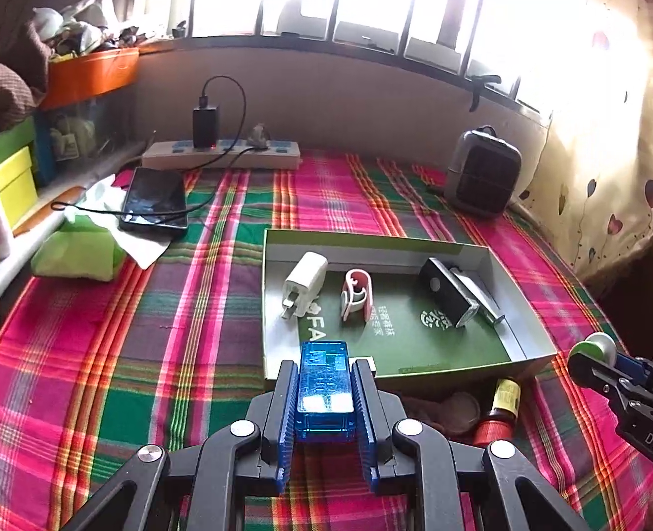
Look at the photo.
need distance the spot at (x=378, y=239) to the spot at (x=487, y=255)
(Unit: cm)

Roughly 13.3 cm.

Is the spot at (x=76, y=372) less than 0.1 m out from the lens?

no

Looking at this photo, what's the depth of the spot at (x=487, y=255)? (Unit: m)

0.307 m.

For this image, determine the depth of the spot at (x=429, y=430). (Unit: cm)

That's 7.3 cm.

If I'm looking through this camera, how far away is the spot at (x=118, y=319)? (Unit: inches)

It's 7.9 in away.

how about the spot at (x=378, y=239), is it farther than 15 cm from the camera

yes

